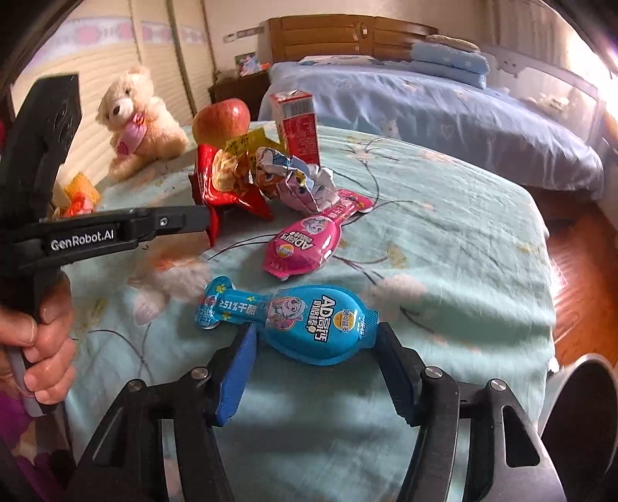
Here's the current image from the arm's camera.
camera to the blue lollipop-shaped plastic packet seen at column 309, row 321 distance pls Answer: About 10.7 cm
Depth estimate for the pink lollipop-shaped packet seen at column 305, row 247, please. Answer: About 14.9 cm
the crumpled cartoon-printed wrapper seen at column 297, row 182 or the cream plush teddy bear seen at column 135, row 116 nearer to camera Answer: The crumpled cartoon-printed wrapper
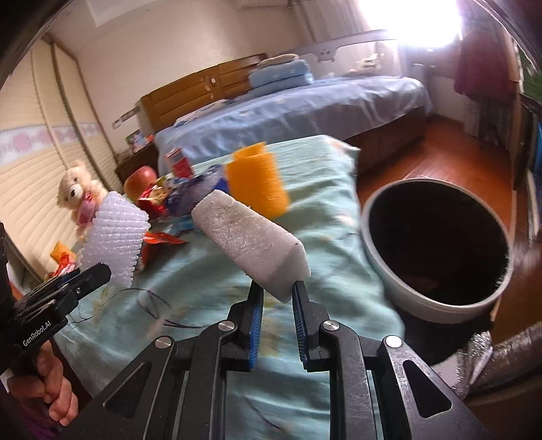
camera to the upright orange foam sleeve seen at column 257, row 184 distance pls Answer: About 18.3 cm
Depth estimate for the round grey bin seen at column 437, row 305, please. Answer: About 12.1 cm
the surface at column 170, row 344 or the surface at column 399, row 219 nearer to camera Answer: The surface at column 170, row 344
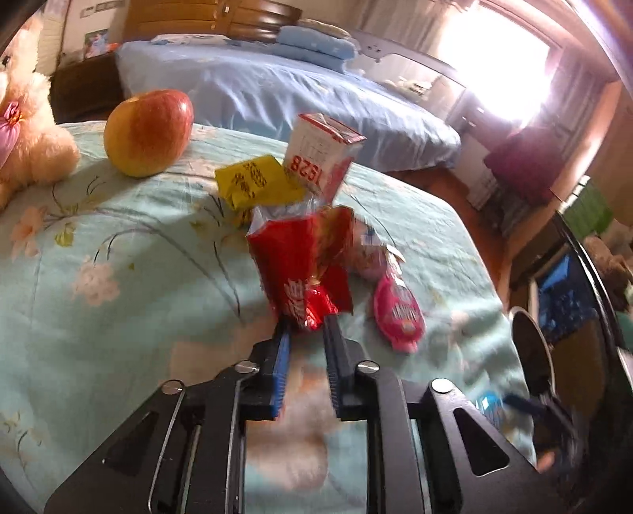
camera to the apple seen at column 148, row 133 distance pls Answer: About 14.6 cm
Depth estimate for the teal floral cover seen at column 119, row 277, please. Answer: About 12.5 cm
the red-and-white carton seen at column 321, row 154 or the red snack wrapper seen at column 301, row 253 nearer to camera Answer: The red snack wrapper
